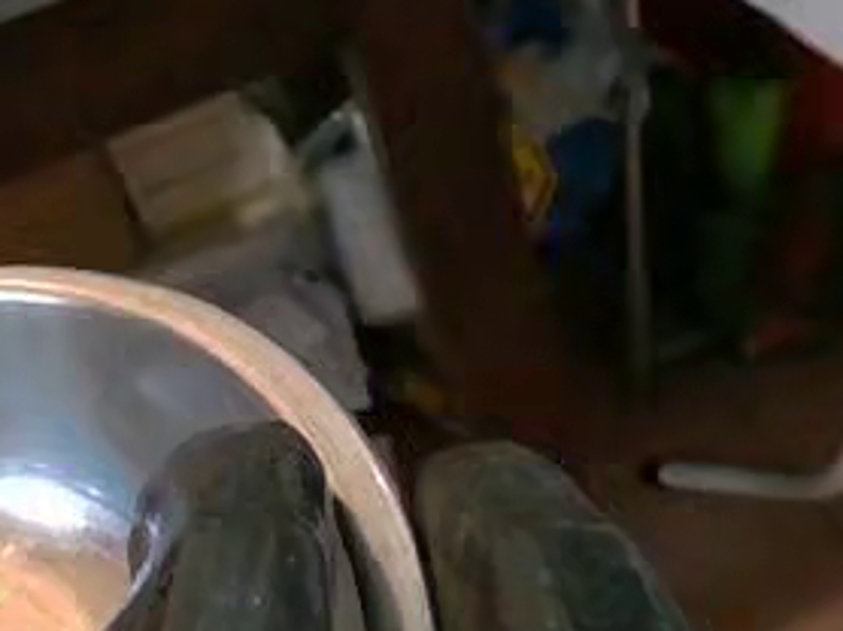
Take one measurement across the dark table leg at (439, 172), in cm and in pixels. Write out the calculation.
Physical size ≈ 6.1 cm
Endpoints: (391, 185), (508, 154)
Apparent size = √((508 − 391)² + (185 − 154)²) = 121 px
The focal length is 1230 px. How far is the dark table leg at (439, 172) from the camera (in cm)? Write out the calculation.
Depth = focal length × physical size ÷ apparent size = 1230 × 6.1 ÷ 121 = 62.0 cm
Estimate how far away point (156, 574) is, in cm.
7.9
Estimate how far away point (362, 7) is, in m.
0.56
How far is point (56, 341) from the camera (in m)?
0.15
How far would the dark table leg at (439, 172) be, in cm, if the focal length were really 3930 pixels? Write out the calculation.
Depth = focal length × physical size ÷ apparent size = 3930 × 6.1 ÷ 121 = 198.1 cm
